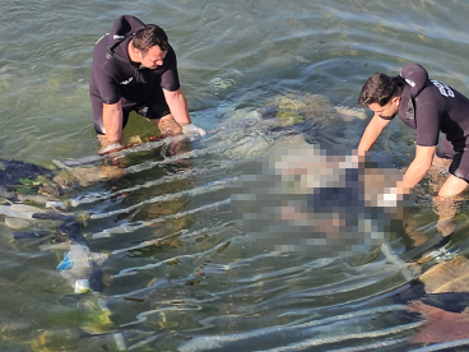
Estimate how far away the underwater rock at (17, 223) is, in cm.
584.0
